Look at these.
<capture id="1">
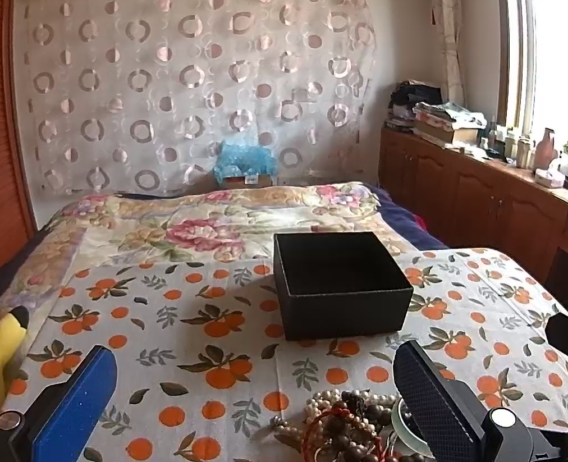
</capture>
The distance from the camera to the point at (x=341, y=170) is 2.35 m.
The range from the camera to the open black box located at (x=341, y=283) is 0.41 m.
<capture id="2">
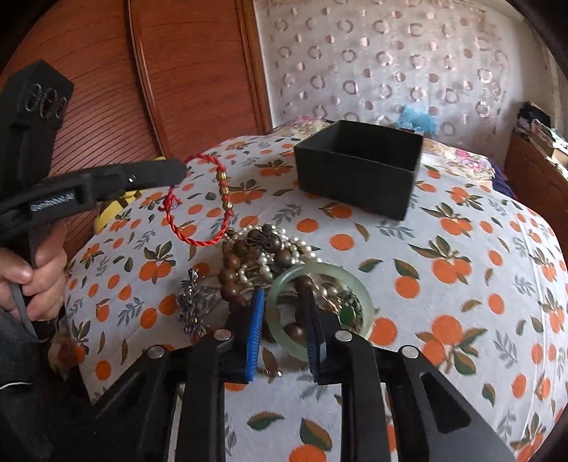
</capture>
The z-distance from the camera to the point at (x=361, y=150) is 0.28 m.
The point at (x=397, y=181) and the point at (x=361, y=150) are 0.14 m apart.
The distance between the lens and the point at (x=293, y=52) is 1.53 m.
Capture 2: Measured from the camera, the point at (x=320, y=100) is 1.80 m away.
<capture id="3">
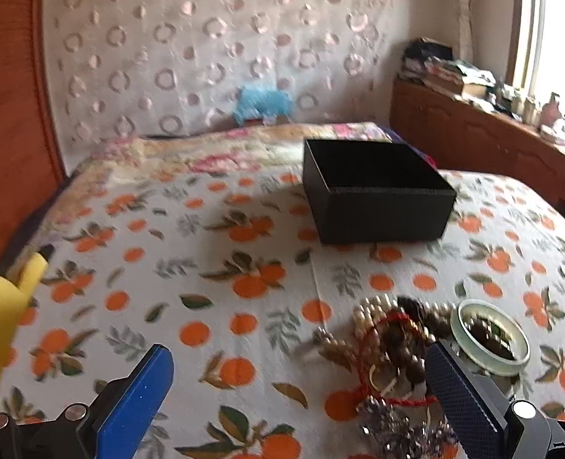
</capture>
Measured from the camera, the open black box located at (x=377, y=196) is 0.25 m away.
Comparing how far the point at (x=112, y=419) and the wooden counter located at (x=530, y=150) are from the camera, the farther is the wooden counter located at (x=530, y=150).
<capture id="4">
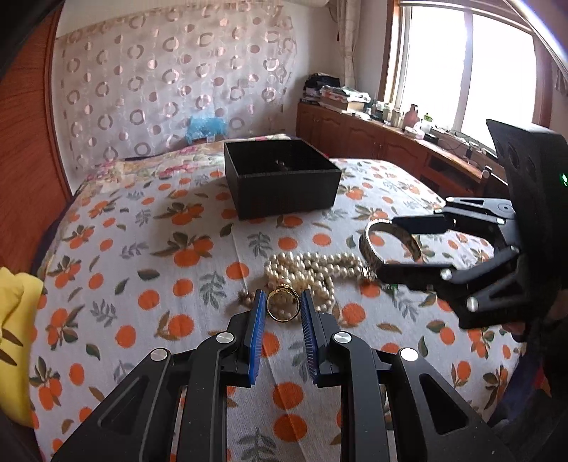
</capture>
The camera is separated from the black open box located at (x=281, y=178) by 0.23 m.
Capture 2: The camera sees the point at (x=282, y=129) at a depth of 1.28 m.
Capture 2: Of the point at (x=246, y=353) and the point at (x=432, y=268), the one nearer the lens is the point at (x=246, y=353).
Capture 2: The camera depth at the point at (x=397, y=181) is 0.17 m.
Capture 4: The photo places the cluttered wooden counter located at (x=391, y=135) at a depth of 1.24 m.
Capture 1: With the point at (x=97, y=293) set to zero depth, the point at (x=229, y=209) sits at 1.02 m.
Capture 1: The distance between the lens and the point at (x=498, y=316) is 0.37 m.
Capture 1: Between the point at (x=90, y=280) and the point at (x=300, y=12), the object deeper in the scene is the point at (x=300, y=12).
